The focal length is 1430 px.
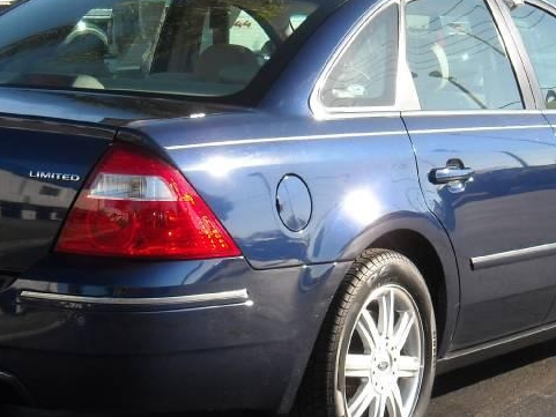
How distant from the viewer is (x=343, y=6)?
4.86 meters

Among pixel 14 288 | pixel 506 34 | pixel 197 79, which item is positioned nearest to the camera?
pixel 14 288

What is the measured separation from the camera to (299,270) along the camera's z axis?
4164 mm

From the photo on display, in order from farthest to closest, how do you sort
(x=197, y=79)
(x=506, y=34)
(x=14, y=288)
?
(x=506, y=34) > (x=197, y=79) > (x=14, y=288)

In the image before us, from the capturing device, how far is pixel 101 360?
3.85 meters

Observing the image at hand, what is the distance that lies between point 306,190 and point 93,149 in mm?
685

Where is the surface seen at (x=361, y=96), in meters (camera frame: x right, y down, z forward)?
(0.28, -0.37, 4.73)

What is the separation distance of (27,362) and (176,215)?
573mm

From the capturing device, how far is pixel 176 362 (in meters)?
3.92

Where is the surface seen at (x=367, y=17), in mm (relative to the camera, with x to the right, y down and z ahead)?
(304, -652, 4875)

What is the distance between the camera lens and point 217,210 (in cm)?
398

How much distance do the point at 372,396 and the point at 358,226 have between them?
586 mm

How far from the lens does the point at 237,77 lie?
459cm

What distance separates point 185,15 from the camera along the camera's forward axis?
502 cm

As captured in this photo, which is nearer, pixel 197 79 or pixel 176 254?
pixel 176 254

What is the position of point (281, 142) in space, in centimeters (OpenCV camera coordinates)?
(1, -20, 425)

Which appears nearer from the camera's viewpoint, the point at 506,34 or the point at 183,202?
the point at 183,202

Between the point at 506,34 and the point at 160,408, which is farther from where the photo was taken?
the point at 506,34

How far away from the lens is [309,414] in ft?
14.3

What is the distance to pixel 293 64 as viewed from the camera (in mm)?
4566

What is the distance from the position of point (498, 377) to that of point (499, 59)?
1.37 meters

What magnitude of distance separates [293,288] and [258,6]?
4.04 feet

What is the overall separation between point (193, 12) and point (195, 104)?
0.75m
